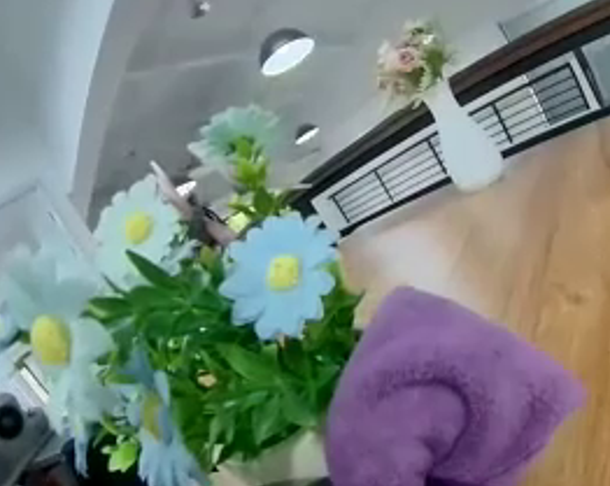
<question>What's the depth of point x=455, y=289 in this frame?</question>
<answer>Somewhere near 0.306 m.</answer>
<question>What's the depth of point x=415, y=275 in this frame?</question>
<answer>Somewhere near 0.412 m.</answer>
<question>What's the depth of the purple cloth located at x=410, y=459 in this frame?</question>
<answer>Somewhere near 0.081 m.</answer>
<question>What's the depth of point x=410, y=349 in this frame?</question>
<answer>Somewhere near 0.094 m.</answer>
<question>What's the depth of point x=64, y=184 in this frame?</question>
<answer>Somewhere near 2.816 m.</answer>
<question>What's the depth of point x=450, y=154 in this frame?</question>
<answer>Somewhere near 0.619 m.</answer>
